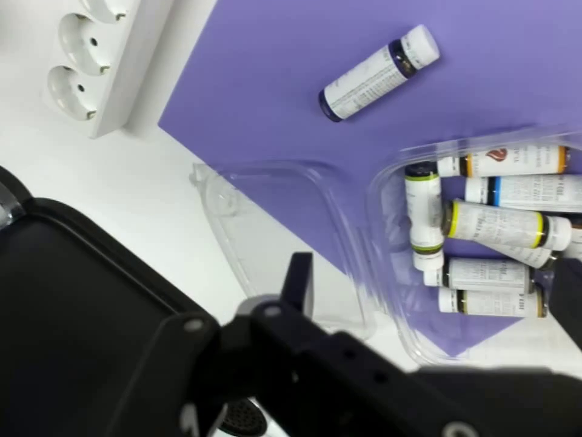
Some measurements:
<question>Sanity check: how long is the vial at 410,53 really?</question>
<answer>80 mm</answer>
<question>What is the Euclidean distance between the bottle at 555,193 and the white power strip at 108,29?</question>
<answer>305 mm</answer>
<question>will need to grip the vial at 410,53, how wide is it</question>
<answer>23 mm</answer>
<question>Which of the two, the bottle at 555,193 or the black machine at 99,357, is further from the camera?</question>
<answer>the black machine</answer>
